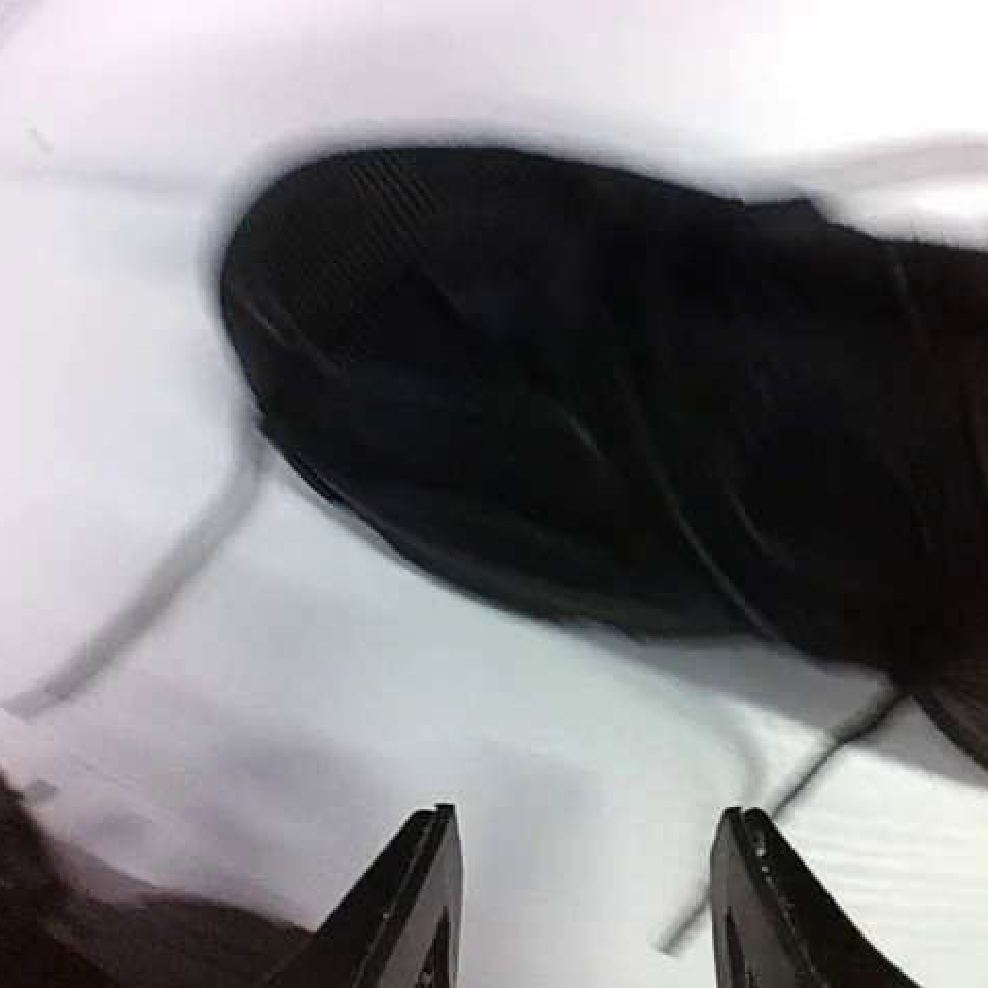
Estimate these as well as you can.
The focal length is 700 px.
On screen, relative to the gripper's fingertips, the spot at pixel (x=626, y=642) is higher.
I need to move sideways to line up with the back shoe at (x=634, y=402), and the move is 6 mm right.
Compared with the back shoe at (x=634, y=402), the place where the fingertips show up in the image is lower.
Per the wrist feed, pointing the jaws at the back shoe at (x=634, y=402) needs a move up.
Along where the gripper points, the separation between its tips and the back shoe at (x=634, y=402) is 42 mm.
